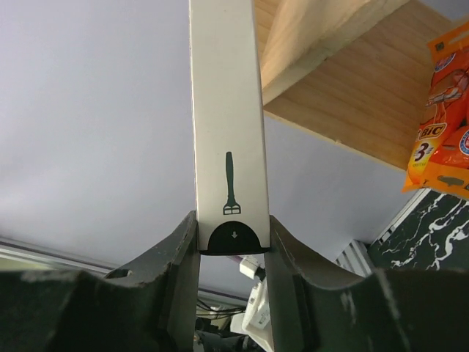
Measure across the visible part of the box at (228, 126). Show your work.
Real size: about 3.0 cm
Opposite edges: (193, 128), (263, 125)
Apparent size = sqrt((263 - 193)^2 + (128 - 125)^2) = 70 px
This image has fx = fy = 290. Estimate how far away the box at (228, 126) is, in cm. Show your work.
Distance = focal length * real size / apparent size = 290 * 3.0 / 70 = 12.4 cm
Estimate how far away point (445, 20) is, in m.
0.347
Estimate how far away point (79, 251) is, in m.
0.697
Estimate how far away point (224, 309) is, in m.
0.741
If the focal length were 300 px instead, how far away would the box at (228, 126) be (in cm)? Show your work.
Distance = focal length * real size / apparent size = 300 * 3.0 / 70 = 12.9 cm
